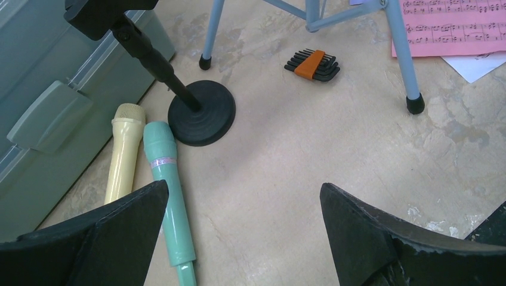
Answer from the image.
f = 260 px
### How much further along its pointing direction must the tool tip go to reach the level of the pink sheet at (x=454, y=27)?
27.9 centimeters

### Please identify which of the teal microphone at (x=160, y=151) and the tan microphone at (x=129, y=121) is closest to the gripper fingertips.
the teal microphone

### In a straight line, how far is the round-base holder at (x=199, y=127) from the fingertips?
25.2 centimeters

### Is the pink sheet on the gripper's right or left side?
right

